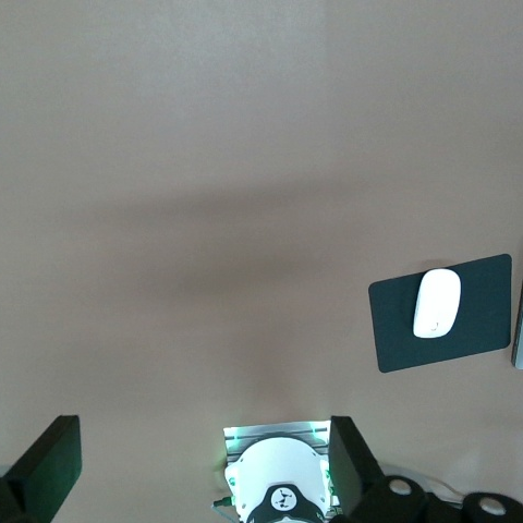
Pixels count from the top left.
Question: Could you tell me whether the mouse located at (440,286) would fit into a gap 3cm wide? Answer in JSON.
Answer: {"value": false}

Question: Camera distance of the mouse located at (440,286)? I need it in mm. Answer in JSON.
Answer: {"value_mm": 592}

